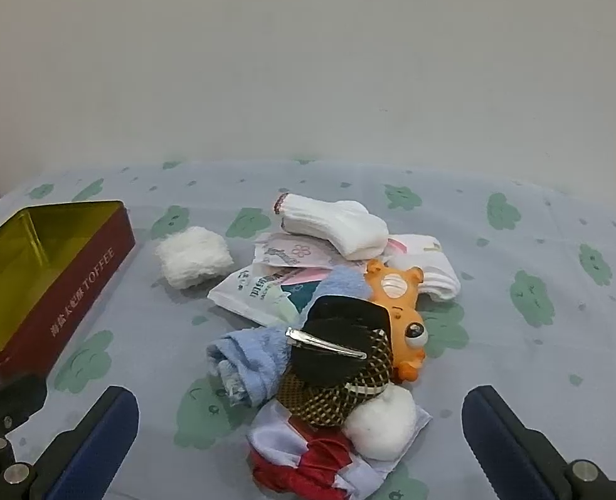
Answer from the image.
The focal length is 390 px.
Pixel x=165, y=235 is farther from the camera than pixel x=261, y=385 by 21.1 cm.
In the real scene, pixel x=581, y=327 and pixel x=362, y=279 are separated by 20.9 cm, point to point.
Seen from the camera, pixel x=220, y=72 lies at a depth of 47.8 cm.
